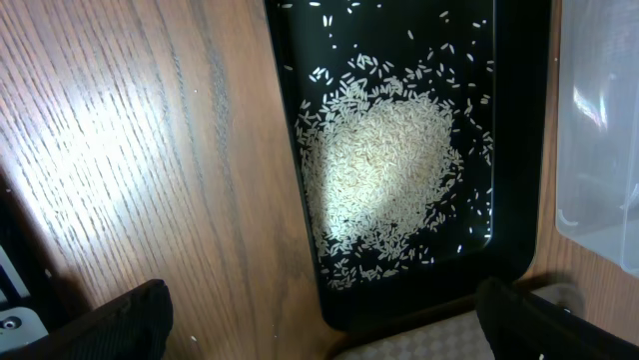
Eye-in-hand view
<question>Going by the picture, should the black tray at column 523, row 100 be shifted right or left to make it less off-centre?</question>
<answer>Left.</answer>
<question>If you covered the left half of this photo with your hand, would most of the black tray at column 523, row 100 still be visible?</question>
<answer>Yes.</answer>
